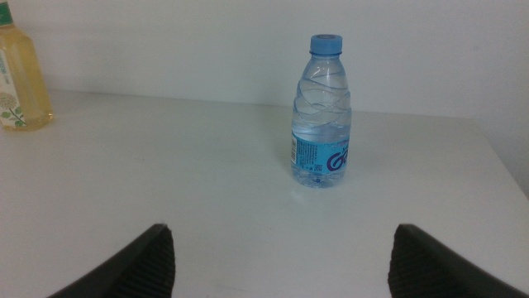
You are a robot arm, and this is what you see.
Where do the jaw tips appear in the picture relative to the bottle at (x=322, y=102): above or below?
The jaw tips appear below the bottle at (x=322, y=102) in the picture.
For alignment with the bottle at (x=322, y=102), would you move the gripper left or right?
For alignment with the bottle at (x=322, y=102), the direction of travel is right.
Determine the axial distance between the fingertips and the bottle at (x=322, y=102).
Along the gripper's pointing direction, the bottle at (x=322, y=102) lies ahead of the fingertips by 0.271 m.
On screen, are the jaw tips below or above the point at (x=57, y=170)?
The jaw tips appear below the point at (x=57, y=170) in the picture.
